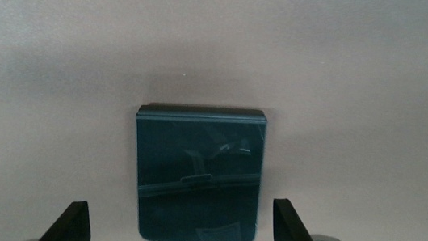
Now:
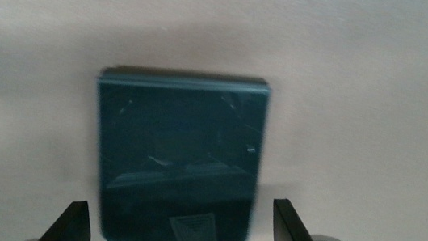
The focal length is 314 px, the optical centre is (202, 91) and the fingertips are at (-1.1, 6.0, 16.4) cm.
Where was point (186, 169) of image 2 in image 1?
[204, 182]
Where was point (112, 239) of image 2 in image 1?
[147, 237]
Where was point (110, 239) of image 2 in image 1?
[145, 237]
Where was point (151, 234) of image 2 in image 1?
[178, 233]
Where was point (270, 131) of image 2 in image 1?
[270, 141]
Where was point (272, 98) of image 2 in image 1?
[269, 125]
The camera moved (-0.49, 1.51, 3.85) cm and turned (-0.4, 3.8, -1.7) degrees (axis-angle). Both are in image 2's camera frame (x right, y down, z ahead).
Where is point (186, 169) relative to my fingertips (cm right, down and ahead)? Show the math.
Match in image 1: (204, 182)
Lens distortion: small, but the point shifts too little to triangulate reliably
Depth ≈ 13.6 cm
Right of the camera = (x − centre x) × depth / focal length = (186 − 202) × 13.6 / 314 = -0.7 cm
Down from the camera = (y − centre y) × depth / focal length = (169 − 91) × 13.6 / 314 = 3.4 cm
From the fingertips = (right, down, depth) − fingertips = (-0.7, 3.4, 13.6) − (-1.1, 6.0, 16.4) = (0.4, -2.6, -2.8) cm
Between the fingers? no
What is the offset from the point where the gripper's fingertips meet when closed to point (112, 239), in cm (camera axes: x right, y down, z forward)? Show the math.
Match in image 1: (147, 237)
Lens distortion: small
Without the rotation = (147, 237) rotated by (0.4, -3.8, 1.7) degrees = (121, 234)
Shift in x = 121 − 112 = 9 px, too small to triangulate
Depth ≈ 14.6 cm
Right of the camera = (x − centre x) × depth / focal length = (112 − 202) × 14.6 / 314 = -4.2 cm
Down from the camera = (y − centre y) × depth / focal length = (239 − 91) × 14.6 / 314 = 6.9 cm
From the fingertips = (right, down, depth) − fingertips = (-4.2, 6.9, 14.6) − (-1.1, 6.0, 16.4) = (-3.1, 0.9, -1.8) cm
Between the fingers? maybe
